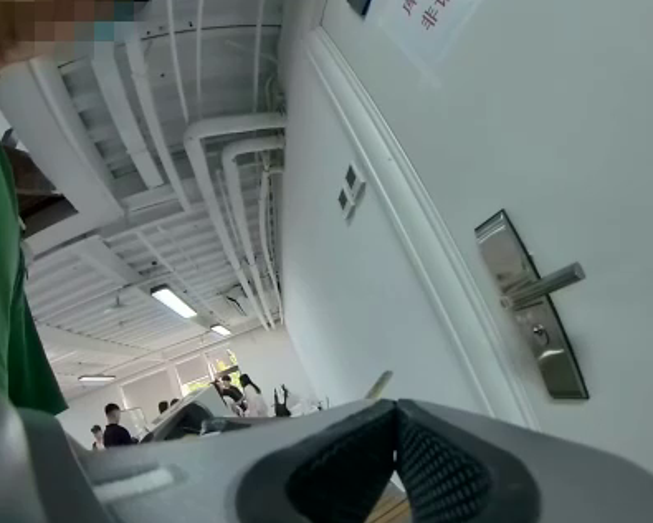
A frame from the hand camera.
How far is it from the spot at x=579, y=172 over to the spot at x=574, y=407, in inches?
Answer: 13.3 in.
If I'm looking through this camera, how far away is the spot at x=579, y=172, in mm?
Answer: 177 mm.
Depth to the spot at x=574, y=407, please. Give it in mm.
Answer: 213 mm.
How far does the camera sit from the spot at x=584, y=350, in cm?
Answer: 19.8 cm.
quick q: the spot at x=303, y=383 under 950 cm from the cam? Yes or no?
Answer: Yes.
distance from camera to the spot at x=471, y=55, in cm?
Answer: 26.1 cm.
